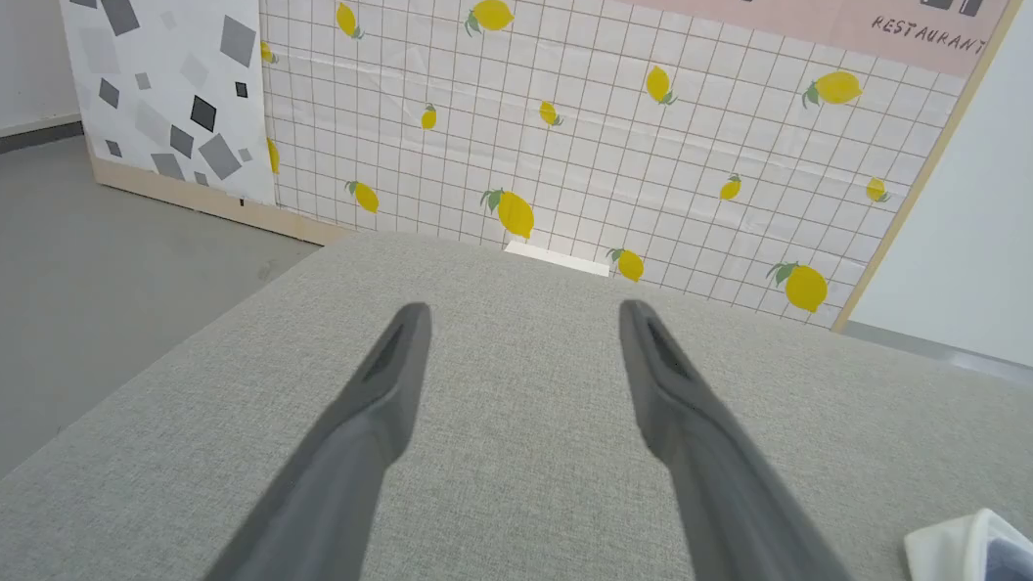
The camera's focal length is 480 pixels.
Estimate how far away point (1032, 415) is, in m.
0.377
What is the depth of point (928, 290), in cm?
105.8
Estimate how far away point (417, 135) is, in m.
0.984
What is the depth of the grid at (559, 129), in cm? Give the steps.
Actual size ≈ 125.3 cm
Edges: (265, 68), (900, 201)
Apparent size = sqrt((900 - 265)^2 + (201 - 68)^2) = 649 px
Distance = focal length * actual size / apparent size = 480 * 125.3 / 649 = 92.7 cm
